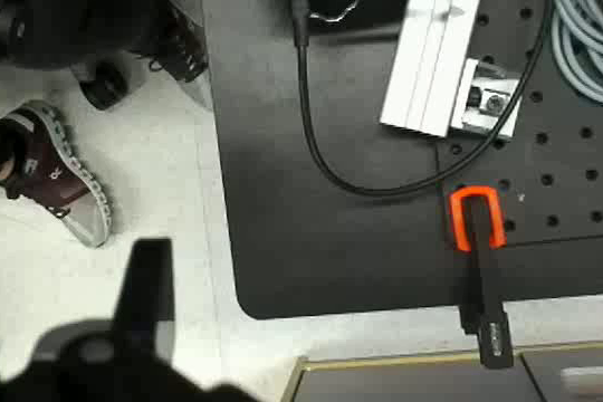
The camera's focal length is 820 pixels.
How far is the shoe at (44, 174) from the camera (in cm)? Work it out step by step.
Real size ≈ 23.1 cm
Endpoints: (10, 114), (84, 244)
Size in the image = √((84 - 10)² + (244 - 114)²) = 150 px
Depth = focal length · real size / size in the image = 820 · 23.1 / 150 = 126.3 cm
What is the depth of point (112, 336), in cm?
11.9
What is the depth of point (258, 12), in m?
0.573
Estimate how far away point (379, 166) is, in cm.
56.0
